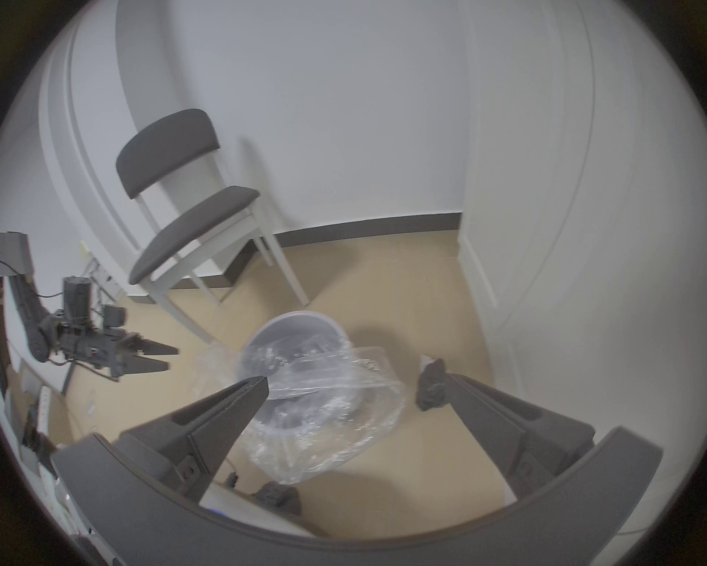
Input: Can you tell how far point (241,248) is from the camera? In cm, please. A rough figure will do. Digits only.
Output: 95
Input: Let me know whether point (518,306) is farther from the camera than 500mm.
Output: no
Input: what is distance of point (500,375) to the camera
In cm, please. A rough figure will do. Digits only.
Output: 35
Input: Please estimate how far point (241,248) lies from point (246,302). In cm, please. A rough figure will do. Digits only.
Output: 35
